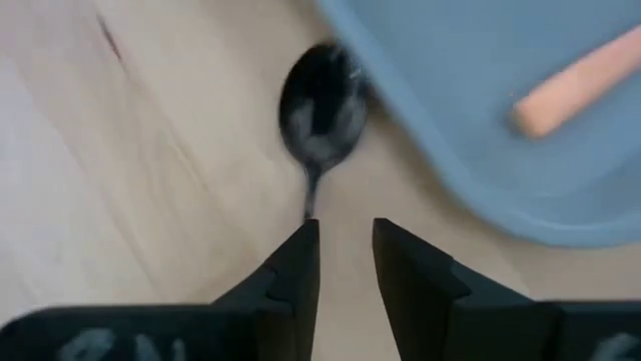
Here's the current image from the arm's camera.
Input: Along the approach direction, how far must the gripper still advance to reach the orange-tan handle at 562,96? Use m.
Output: 0.060 m
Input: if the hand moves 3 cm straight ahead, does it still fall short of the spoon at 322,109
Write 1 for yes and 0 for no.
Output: 1
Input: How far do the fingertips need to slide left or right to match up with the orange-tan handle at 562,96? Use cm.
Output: right: 10.3 cm
